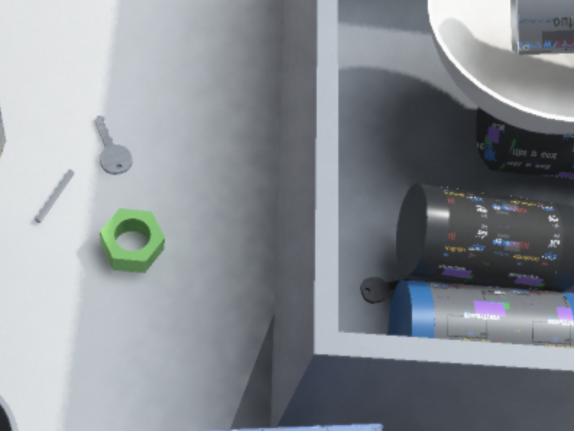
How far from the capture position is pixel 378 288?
28.63 inches

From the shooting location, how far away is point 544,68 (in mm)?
731

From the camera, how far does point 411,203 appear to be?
0.683 meters

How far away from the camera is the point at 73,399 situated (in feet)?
2.192

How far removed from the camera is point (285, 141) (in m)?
0.737

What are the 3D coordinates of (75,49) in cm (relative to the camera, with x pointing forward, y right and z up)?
(79.1, -16.4, 12.9)

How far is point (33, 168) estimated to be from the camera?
0.739 metres

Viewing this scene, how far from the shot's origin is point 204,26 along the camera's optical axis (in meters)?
0.820

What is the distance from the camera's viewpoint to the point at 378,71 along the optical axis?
0.820 meters
